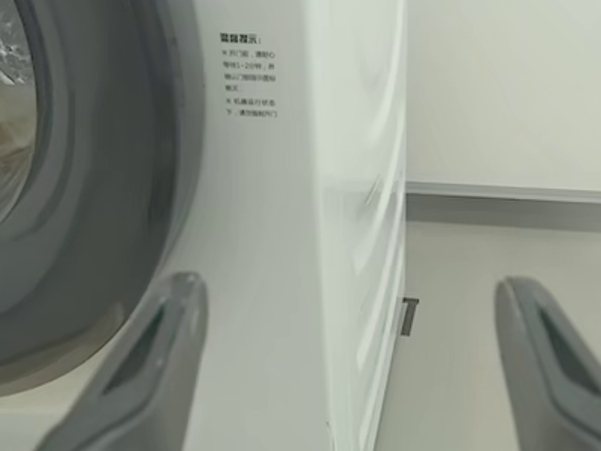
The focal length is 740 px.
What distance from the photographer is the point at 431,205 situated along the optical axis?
1.135m

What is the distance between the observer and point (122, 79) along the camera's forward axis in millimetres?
342

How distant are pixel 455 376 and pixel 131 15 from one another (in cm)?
58.1

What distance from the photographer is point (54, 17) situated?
34.2cm

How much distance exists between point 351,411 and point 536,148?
572 mm

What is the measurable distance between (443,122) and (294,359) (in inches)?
23.80

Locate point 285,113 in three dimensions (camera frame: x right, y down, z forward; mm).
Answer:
(-7, -55, 371)

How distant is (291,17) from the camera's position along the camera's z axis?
1.137ft

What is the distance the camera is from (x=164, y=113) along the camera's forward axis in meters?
0.346

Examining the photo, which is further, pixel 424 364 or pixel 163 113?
pixel 424 364

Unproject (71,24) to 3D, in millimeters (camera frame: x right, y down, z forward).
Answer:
(-102, -90, 338)

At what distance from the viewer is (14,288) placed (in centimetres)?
43.0

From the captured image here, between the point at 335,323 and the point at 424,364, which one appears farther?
the point at 424,364

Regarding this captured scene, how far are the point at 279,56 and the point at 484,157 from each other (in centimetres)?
68.8

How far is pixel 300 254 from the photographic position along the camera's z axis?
1.344 feet

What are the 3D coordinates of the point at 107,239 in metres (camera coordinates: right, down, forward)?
(-0.099, 0.007, 0.390)

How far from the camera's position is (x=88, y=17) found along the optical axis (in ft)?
1.093

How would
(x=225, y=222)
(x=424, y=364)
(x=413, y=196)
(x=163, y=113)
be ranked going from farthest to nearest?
(x=413, y=196) > (x=424, y=364) > (x=225, y=222) > (x=163, y=113)

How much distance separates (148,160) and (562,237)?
81.3cm

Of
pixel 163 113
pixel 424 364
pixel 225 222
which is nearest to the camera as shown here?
pixel 163 113

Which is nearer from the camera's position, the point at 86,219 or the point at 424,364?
the point at 86,219

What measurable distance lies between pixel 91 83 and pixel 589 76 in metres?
0.738

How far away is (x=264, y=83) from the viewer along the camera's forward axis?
36.5cm
